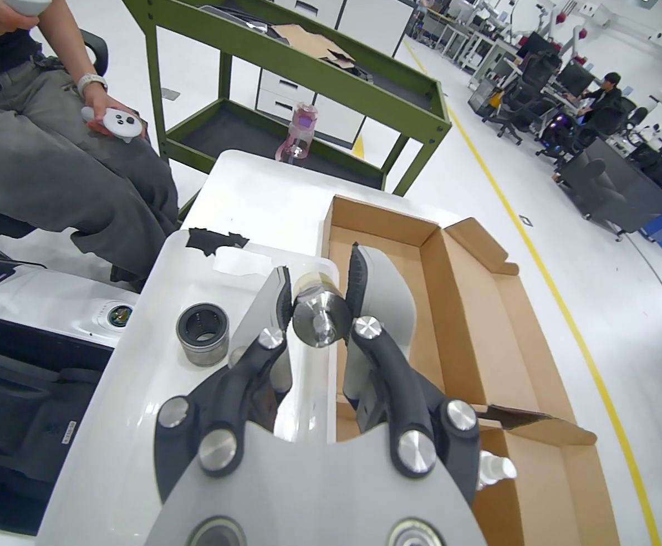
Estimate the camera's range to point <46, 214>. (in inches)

17.4 inches

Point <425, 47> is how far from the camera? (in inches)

202.0 inches

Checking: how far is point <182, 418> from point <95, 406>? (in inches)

7.8 inches

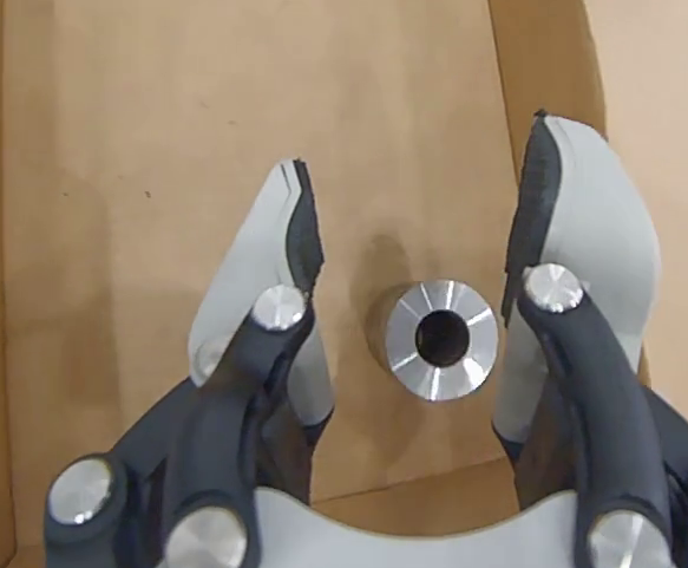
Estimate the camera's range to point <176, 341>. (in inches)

9.2 inches

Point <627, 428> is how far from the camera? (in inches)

2.7 inches

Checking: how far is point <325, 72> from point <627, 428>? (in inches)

8.0 inches

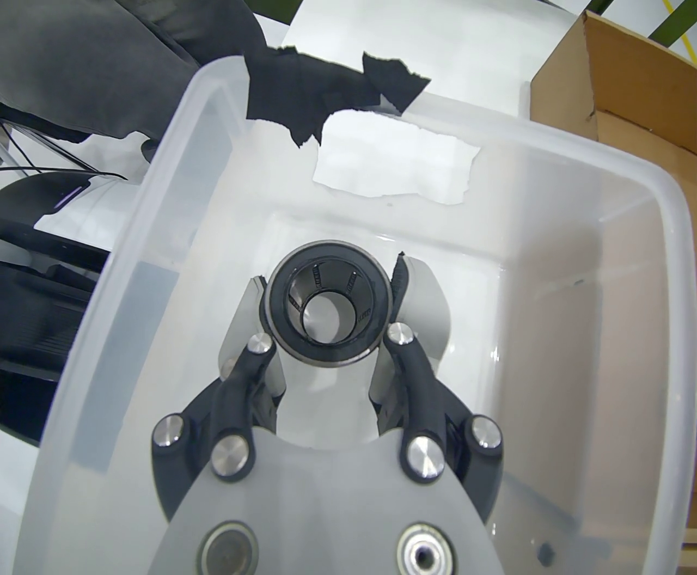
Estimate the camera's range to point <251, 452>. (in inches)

2.3 inches

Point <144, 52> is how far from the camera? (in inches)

11.5 inches

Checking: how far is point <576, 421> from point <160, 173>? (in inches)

7.6 inches

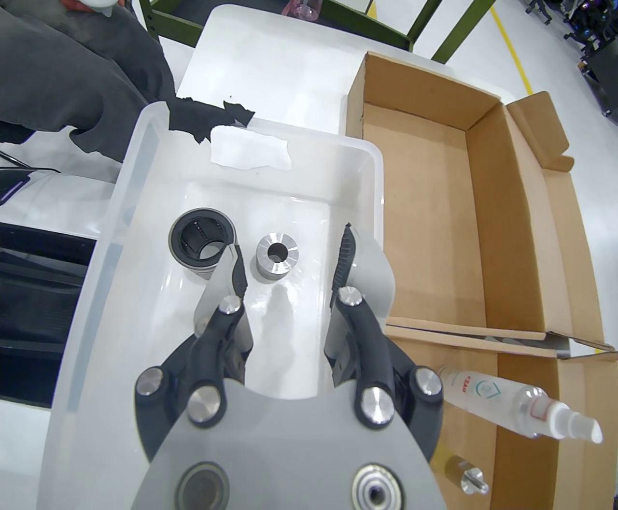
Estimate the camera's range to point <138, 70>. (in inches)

17.7 inches

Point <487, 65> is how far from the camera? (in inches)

61.6 inches

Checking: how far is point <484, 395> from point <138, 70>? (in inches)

29.5 inches

